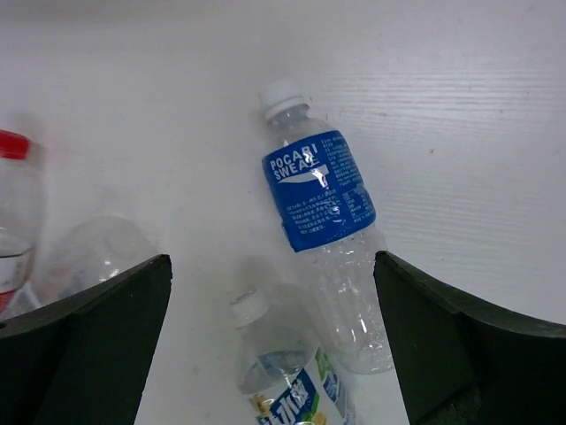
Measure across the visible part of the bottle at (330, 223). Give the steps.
Actual span: about 25.1 cm
Edges: (275, 81), (387, 369)
Apparent span = sqrt((387 - 275)^2 + (369 - 81)^2) = 309 px
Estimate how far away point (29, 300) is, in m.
0.268
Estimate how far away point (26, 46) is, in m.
0.316
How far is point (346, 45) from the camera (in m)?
0.268
